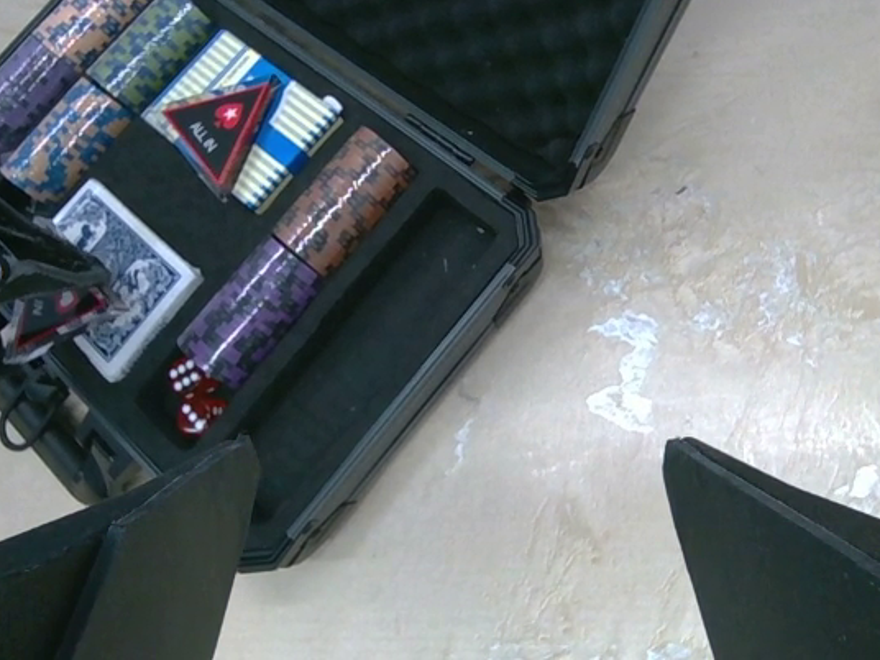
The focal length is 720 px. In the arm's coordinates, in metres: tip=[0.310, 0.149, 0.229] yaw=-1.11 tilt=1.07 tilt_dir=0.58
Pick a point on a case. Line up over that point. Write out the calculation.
Case: pixel (465, 2)
Going straight down, the gripper lands at: (561, 485)
Error right in the image ≈ -0.024 m
Error up in the image ≈ 0.216 m
Image right, in the arm's axes = (cos(yaw), sin(yaw)) = (cos(-1.11), sin(-1.11)) = (0.445, -0.896)
Image up, in the arm's axes = (-sin(yaw), cos(yaw)) = (0.896, 0.445)
Move = error right × image right + error up × image up = -0.024 × (0.445, -0.896) + 0.216 × (0.896, 0.445) = (0.183, 0.118) m
New position = tip + move = (0.310, 0.149) + (0.183, 0.118) = (0.493, 0.267) m
Length of the move = √(0.183² + 0.118²) = 0.218 m
Lined up to begin with (within 0.02 m)? 0.218 ≥ 0.02, so no
